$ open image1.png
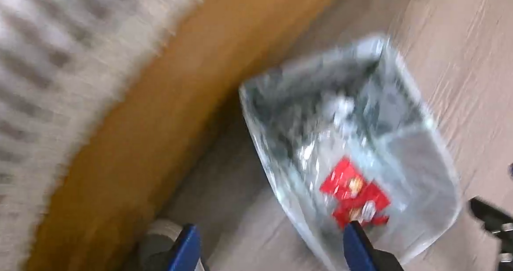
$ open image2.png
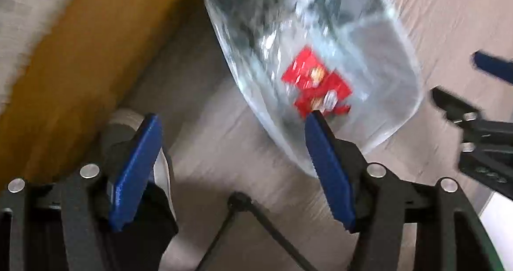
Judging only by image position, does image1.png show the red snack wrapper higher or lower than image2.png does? lower
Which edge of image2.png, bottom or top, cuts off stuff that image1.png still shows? top
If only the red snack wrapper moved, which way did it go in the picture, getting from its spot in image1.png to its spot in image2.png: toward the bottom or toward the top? toward the top
